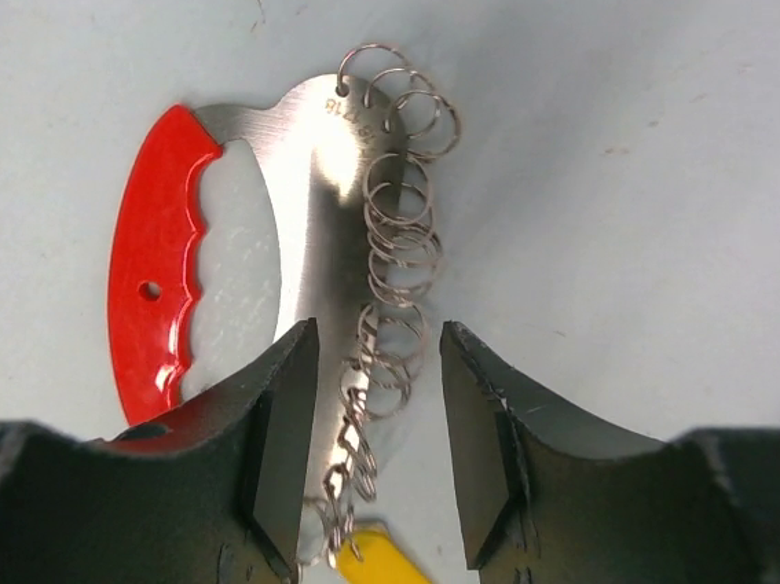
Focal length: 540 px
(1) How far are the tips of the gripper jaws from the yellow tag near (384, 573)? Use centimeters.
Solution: The fingertips are 10.7 centimeters from the yellow tag near (384, 573).
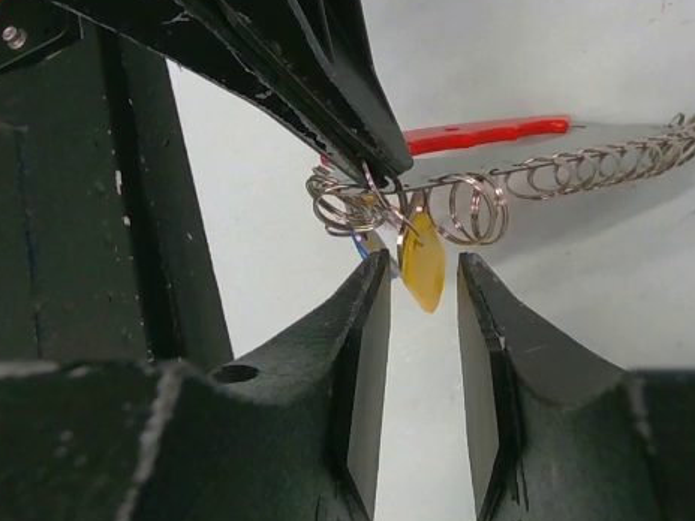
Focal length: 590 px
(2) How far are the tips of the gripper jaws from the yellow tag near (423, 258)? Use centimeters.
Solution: The fingertips are 2.1 centimeters from the yellow tag near (423, 258).
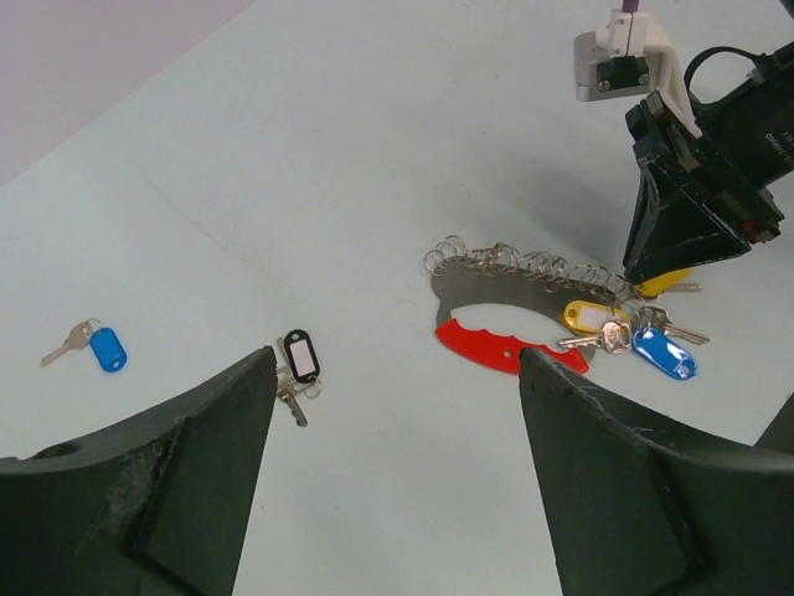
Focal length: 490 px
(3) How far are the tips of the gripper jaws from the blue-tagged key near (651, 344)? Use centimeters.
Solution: The fingertips are 28.1 centimeters from the blue-tagged key near (651, 344).
